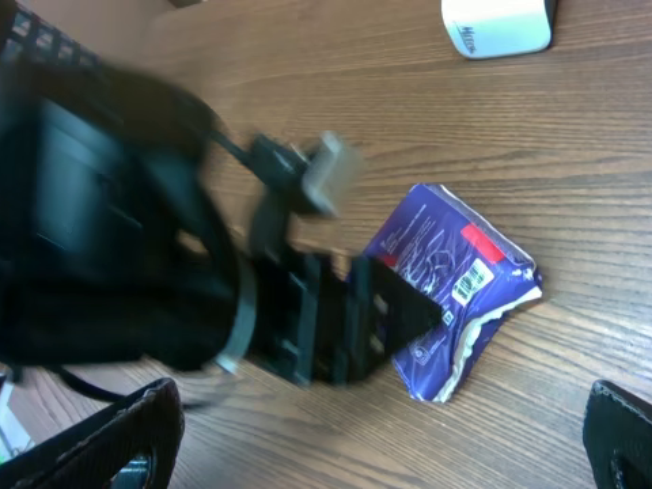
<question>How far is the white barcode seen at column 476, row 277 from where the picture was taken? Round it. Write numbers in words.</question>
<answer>thirty-one centimetres</answer>
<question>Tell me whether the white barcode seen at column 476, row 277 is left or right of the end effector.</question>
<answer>right</answer>
